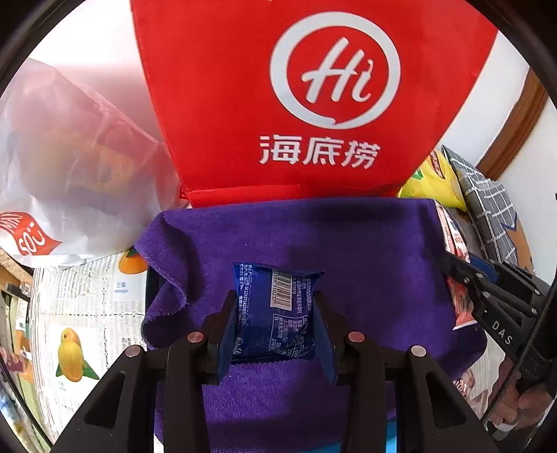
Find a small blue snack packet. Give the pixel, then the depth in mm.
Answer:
[275,306], 105 mm

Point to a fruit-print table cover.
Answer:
[76, 313]

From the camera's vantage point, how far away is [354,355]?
67 millimetres

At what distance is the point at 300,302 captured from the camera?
10.9 centimetres

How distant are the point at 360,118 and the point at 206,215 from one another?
0.147 m

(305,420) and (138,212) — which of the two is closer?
(305,420)

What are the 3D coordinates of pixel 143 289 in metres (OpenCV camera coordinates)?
(-0.128, 0.046, 0.178)

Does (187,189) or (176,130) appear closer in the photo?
(176,130)

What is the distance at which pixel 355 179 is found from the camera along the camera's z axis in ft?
0.594

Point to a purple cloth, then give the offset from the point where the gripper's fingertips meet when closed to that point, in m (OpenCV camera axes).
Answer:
[348,250], offset (0.076, -0.026, 0.080)

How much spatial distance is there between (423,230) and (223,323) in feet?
0.824

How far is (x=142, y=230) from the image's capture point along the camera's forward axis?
18.1 cm

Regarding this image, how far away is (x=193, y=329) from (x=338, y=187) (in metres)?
0.181

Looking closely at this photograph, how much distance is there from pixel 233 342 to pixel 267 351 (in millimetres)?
18

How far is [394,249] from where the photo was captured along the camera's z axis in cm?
21.4

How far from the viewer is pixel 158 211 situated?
18.7 centimetres

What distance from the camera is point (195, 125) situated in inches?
4.60

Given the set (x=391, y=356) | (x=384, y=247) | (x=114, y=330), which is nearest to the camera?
(x=391, y=356)

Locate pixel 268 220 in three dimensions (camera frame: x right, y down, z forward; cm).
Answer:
(-0.6, -2.0, 19.9)

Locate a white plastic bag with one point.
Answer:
(69,157)

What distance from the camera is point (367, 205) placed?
0.204 m
